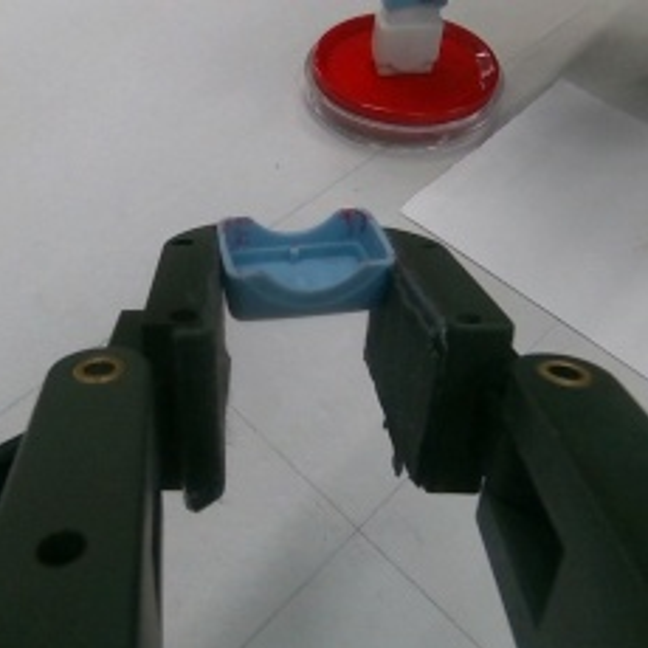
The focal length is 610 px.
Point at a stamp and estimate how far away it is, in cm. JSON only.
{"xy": [409, 35], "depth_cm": 23.3}
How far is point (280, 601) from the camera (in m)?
0.148
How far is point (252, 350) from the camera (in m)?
0.189
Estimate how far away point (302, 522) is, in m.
0.159
